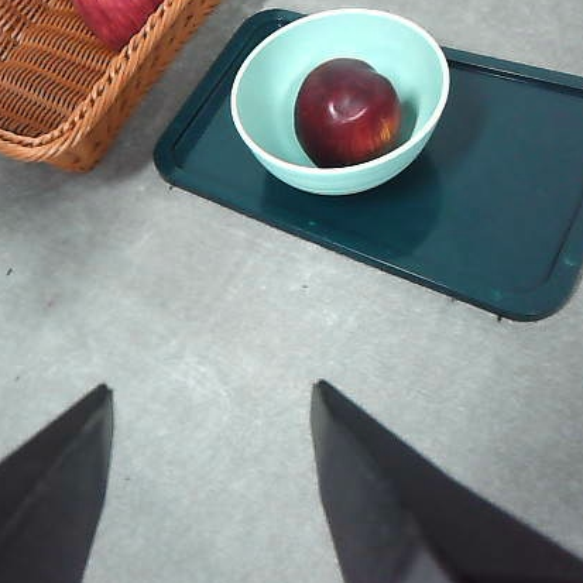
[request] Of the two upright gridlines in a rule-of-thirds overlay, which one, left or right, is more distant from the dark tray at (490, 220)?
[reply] left
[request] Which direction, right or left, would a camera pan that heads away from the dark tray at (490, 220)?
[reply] left
